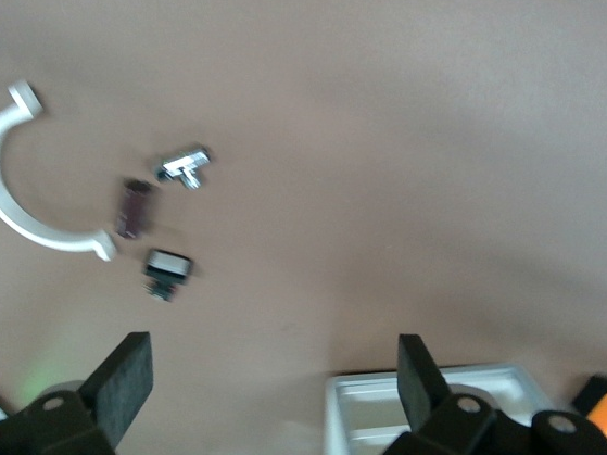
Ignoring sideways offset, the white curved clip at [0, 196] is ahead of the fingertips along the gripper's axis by 11.4in.
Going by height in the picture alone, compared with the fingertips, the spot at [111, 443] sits lower.
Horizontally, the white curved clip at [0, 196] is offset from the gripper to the left.
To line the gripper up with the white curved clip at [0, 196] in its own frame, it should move 12.4in left and 1.6in up.
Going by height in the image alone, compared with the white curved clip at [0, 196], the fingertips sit lower.
